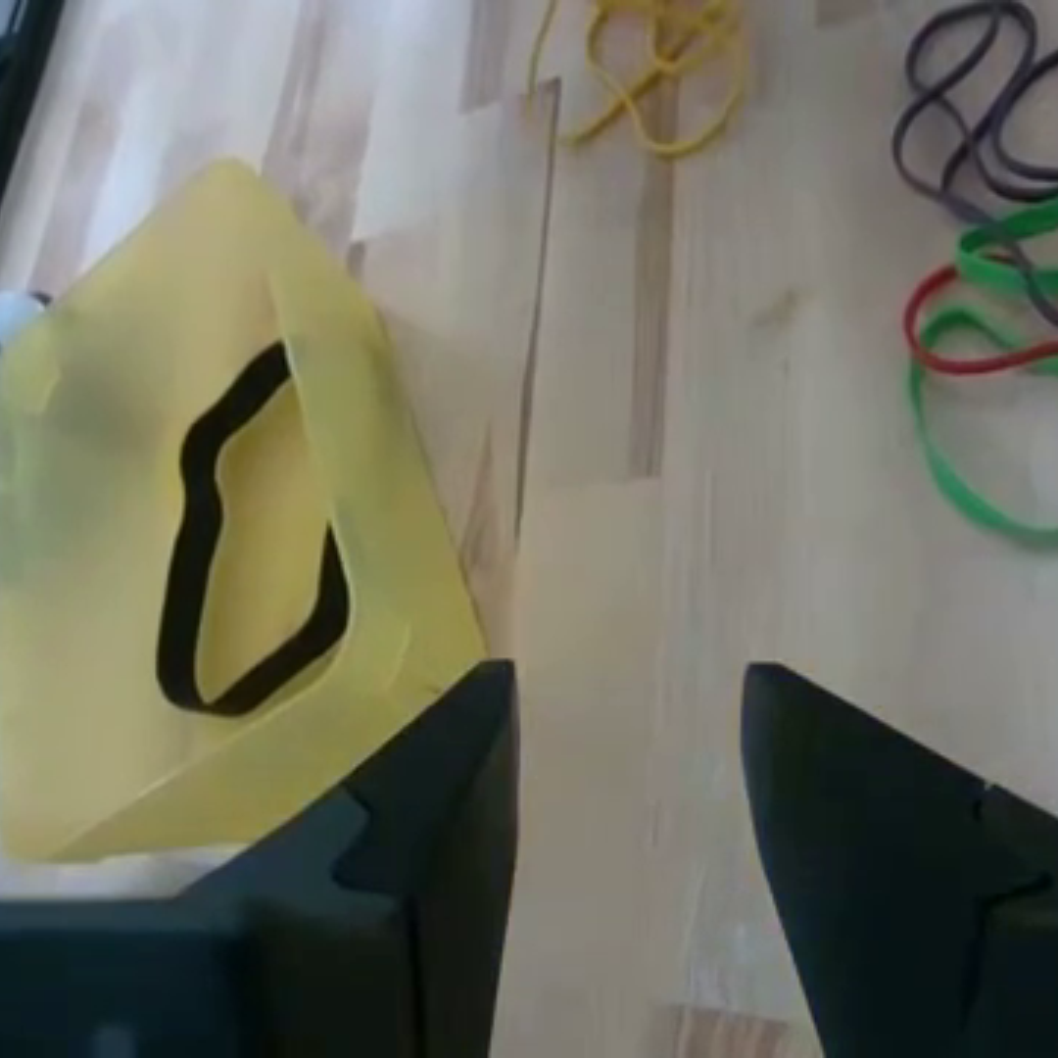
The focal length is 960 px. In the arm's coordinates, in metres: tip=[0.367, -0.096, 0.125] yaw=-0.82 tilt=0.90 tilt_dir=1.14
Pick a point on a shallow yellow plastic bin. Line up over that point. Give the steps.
Shallow yellow plastic bin: pixel (77, 430)
Going straight down, the gripper lands at: (834, 844)
Gap right in the picture ≈ -0.242 m
Gap up in the picture ≈ 0.156 m
Picture right, in the arm's axes = (cos(yaw), sin(yaw)) = (cos(-0.82), sin(-0.82)) = (0.682, -0.731)
Picture up, in the arm's axes = (-sin(yaw), cos(yaw)) = (0.731, 0.682)
Move = gap right × picture right + gap up × picture up = -0.242 × (0.682, -0.731) + 0.156 × (0.731, 0.682) = (-0.051, 0.283) m
New position = tip + move = (0.367, -0.096) + (-0.051, 0.283) = (0.316, 0.187) m
Distance to move = √((-0.051)² + 0.283²) = 0.288 m
Lined up already (within 0.02 m)? 0.288 ≥ 0.02, so no
